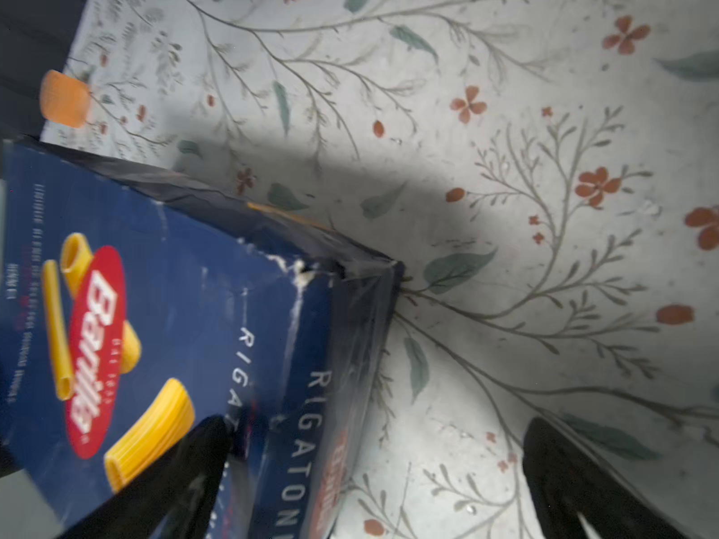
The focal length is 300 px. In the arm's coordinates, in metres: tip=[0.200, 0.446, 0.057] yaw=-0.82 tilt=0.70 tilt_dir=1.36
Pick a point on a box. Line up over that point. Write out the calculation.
Box: at (227, 309)
Going straight down, the gripper lands at: (421, 396)
Gap right in the picture ≈ -0.035 m
Gap up in the picture ≈ 0.038 m
Picture right, in the arm's axes = (cos(yaw), sin(yaw)) = (cos(-0.82), sin(-0.82)) = (0.682, -0.731)
Picture up, in the arm's axes = (-sin(yaw), cos(yaw)) = (0.731, 0.682)
Move = gap right * picture right + gap up * picture up = -0.035 * (0.682, -0.731) + 0.038 * (0.731, 0.682) = (0.004, 0.052) m
New position = tip + move = (0.200, 0.446) + (0.004, 0.052) = (0.204, 0.498) m
Length of the move = sqrt(0.004^2 + 0.052^2) = 0.052 m
Lined up before moving (within 0.02 m)? 0.052 >= 0.02, so no
